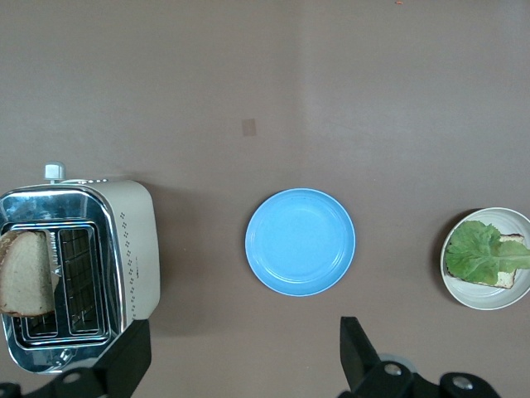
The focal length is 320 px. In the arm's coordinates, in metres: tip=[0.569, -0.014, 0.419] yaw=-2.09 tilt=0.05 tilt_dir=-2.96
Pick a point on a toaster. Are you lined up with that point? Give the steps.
Toaster: at (98, 225)
Spot straight below the gripper: (254, 207)
Error right in the picture ≈ -0.194 m
Error up in the picture ≈ 0.007 m, after correcting for the viewing angle (in raw pixels, the point is below the landing spot)
Picture right, in the arm's axes = (cos(yaw), sin(yaw)) = (cos(-2.09), sin(-2.09)) = (-0.496, -0.868)
Picture up, in the arm's axes = (-sin(yaw), cos(yaw)) = (0.868, -0.496)
Move = error right × picture right + error up × picture up = -0.194 × (-0.496, -0.868) + 0.007 × (0.868, -0.496) = (0.102, 0.165) m
New position = tip + move = (0.569, -0.014) + (0.102, 0.165) = (0.671, 0.151) m
Distance to move = √(0.102² + 0.165²) = 0.194 m
Lined up (within 0.02 m)? 0.194 ≥ 0.02, so no
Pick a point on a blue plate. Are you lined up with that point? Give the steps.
Blue plate: at (301, 232)
Spot straight below the gripper: (254, 207)
Error right in the picture ≈ 0.084 m
Error up in the picture ≈ -0.049 m
Picture right, in the arm's axes = (cos(yaw), sin(yaw)) = (cos(-2.09), sin(-2.09)) = (-0.496, -0.868)
Picture up, in the arm's axes = (-sin(yaw), cos(yaw)) = (0.868, -0.496)
Move = error right × picture right + error up × picture up = 0.084 × (-0.496, -0.868) + (-0.049) × (0.868, -0.496) = (-0.084, -0.049) m
New position = tip + move = (0.569, -0.014) + (-0.084, -0.049) = (0.485, -0.063) m
Distance to move = √((-0.084)² + (-0.049)²) = 0.097 m
Lined up (within 0.02 m)? 0.097 ≥ 0.02, so no
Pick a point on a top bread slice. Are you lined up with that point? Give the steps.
Top bread slice: at (26, 290)
Spot straight below the gripper: (254, 207)
Error right in the picture ≈ -0.274 m
Error up in the picture ≈ -0.066 m
Picture right, in the arm's axes = (cos(yaw), sin(yaw)) = (cos(-2.09), sin(-2.09)) = (-0.496, -0.868)
Picture up, in the arm's axes = (-sin(yaw), cos(yaw)) = (0.868, -0.496)
Move = error right × picture right + error up × picture up = -0.274 × (-0.496, -0.868) + (-0.066) × (0.868, -0.496) = (0.079, 0.271) m
New position = tip + move = (0.569, -0.014) + (0.079, 0.271) = (0.648, 0.257) m
Distance to move = √(0.079² + 0.271²) = 0.282 m
Lined up (within 0.02 m)? 0.282 ≥ 0.02, so no
